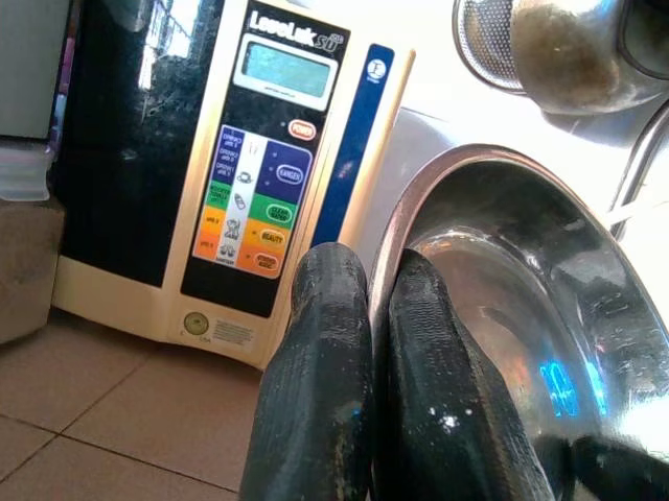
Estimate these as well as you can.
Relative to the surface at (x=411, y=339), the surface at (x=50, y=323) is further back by 27.6 centimeters.
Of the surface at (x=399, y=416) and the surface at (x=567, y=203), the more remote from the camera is the surface at (x=567, y=203).
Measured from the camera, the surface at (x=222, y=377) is 35.0 centimeters away.
